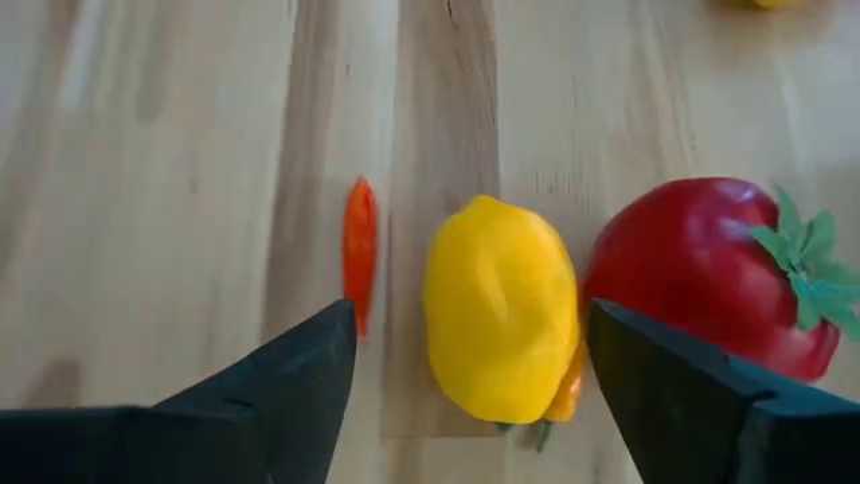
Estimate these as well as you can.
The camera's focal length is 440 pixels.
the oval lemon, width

4 centimeters

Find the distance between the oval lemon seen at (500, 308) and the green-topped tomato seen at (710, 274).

5 centimeters

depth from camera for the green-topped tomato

11 centimeters

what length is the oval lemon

7 centimeters

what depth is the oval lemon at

12 centimeters

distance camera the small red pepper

16 centimeters

